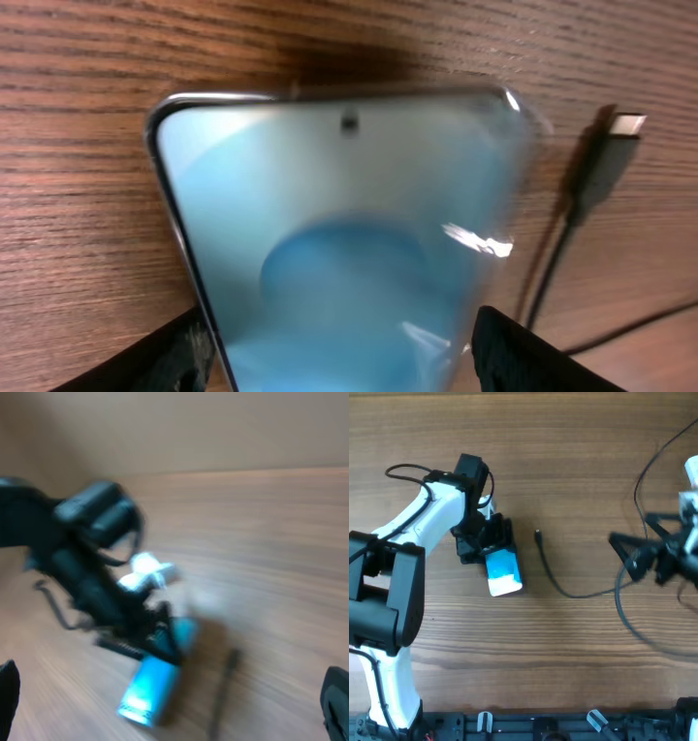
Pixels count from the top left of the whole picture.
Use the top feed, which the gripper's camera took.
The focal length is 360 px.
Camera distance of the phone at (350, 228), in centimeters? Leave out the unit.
7.7
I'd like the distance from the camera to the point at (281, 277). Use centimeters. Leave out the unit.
8.2
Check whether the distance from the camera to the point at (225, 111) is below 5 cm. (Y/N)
N.
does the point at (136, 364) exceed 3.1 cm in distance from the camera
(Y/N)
Y.
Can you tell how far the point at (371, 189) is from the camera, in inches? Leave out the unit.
2.9
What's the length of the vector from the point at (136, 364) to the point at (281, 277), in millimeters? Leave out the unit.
32
